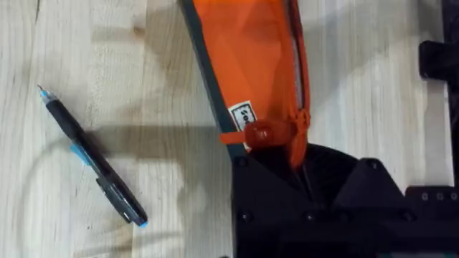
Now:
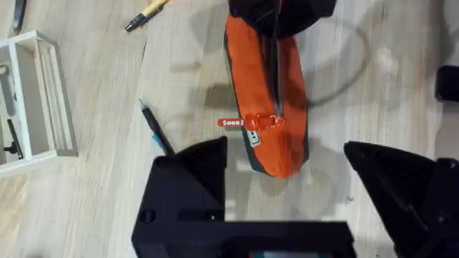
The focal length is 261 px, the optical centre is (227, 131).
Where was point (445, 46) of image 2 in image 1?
[422, 19]
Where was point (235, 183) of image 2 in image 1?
[214, 204]
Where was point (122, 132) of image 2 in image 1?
[10, 145]
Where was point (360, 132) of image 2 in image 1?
[356, 119]
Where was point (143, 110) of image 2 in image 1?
[49, 105]
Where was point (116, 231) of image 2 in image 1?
out of view
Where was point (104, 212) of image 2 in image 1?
out of view
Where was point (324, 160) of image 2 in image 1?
hidden
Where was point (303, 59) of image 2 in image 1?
hidden
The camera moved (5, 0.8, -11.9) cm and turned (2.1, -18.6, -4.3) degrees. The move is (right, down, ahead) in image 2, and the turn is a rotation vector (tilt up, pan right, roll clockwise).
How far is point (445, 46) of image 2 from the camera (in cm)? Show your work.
Same point in image 1: (422, 19)
Lens distortion: small
With the camera's turn undone = (422, 19) rotated by (-2.1, 18.6, 4.3) degrees = (611, 11)
Parallax in x = 611 - 445 = 166 px
Pixels from centre = 611 - 227 = 384 px
Depth = (focal length * move right - pixels from centre * move ahead) / parallax = (261 * 5 - 384 * (-11.9)) / 166 = (1305 - (-4569.6)) / 166 = 5874.6 / 166 = 35.4 cm
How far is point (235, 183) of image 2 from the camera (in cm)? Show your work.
Same point in image 1: (214, 204)
Lens distortion: small
With the camera's turn undone = (214, 204) rotated by (-2.1, 18.6, 4.3) degrees = (295, 219)
Parallax in x = 295 - 235 = 60 px
Pixels from centre = 295 - 227 = 68 px
Depth = (focal length * move right - pixels from centre * move ahead) / parallax = (261 * 5 - 68 * (-11.9)) / 60 = (1305 - (-809.2)) / 60 = 2114.2 / 60 = 35.2 cm
